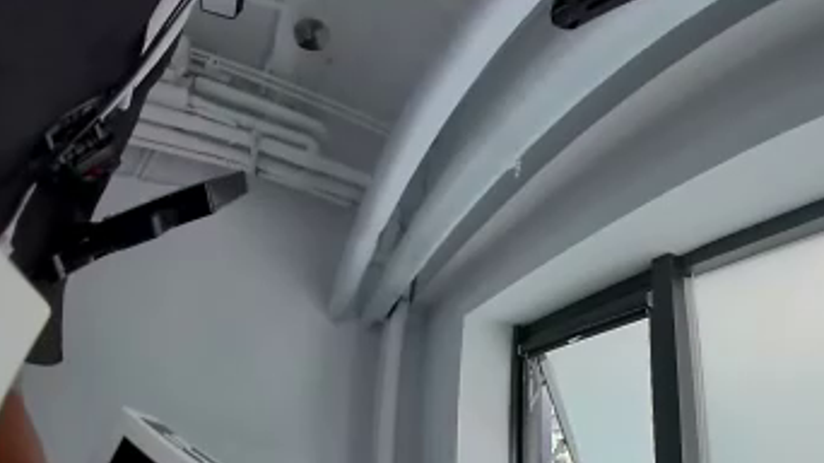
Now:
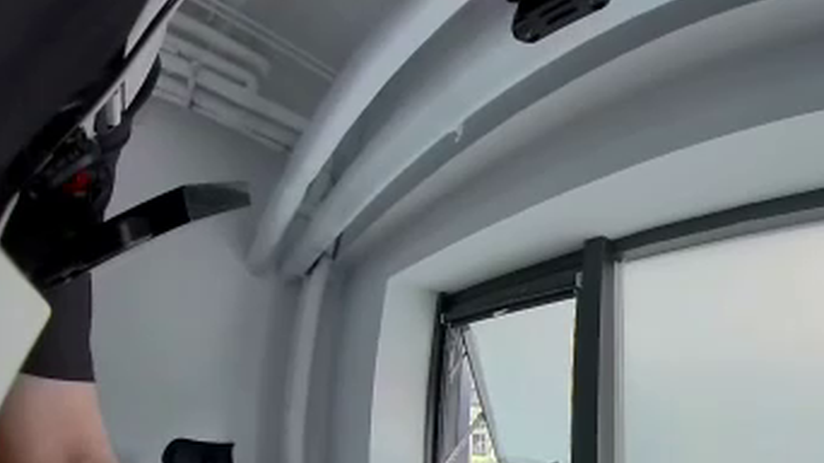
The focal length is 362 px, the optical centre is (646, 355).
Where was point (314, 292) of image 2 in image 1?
[394, 335]
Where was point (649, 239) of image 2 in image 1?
[715, 251]
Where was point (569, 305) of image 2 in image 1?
[642, 325]
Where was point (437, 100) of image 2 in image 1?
[492, 140]
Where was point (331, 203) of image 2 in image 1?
[403, 250]
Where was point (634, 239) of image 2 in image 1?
[701, 253]
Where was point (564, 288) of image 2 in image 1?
[636, 309]
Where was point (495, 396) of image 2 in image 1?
[575, 422]
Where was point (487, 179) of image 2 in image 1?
[550, 211]
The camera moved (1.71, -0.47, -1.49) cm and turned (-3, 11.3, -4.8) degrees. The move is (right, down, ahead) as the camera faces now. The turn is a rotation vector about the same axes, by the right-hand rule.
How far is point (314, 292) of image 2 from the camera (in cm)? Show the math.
Same point in image 1: (394, 335)
Lens distortion: too large to triangulate
Depth by eye ≈ 147.6 cm
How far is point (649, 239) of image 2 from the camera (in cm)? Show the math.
Same point in image 1: (715, 251)
Lens distortion: small
Without the rotation = (715, 251) rotated by (3, -11.3, 4.8) degrees = (653, 236)
Disparity in x = 653 - 649 = 4 px, too small to triangulate
Depth by eye ≈ 106.8 cm
